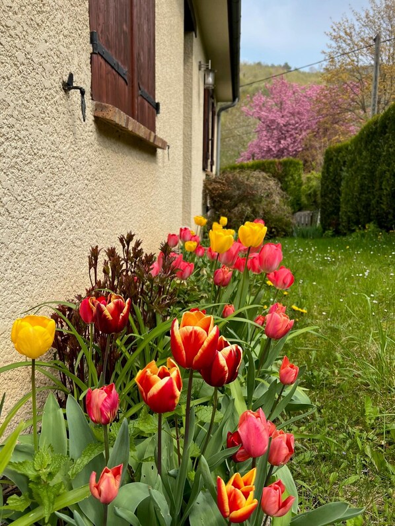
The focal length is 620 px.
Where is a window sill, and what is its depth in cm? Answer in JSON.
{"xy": [127, 124], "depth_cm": 365.6}
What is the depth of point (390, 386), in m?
3.562
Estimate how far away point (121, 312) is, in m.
2.765
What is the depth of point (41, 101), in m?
3.077
